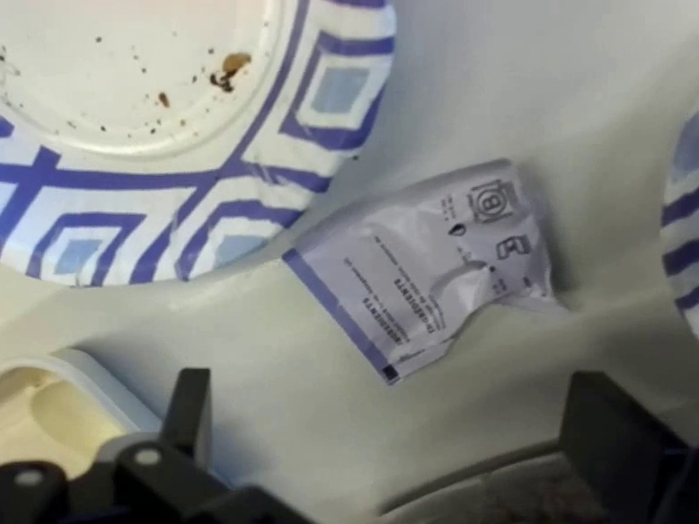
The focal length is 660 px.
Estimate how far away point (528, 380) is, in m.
0.24
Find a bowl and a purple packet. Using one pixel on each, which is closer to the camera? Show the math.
Bowl: at (697, 261), depth ≈ 16.5 cm
Purple packet: at (437, 255), depth ≈ 20.8 cm
Compare the depths: 16.5 < 20.8
Answer: bowl
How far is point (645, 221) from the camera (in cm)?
19.8
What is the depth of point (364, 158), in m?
0.20
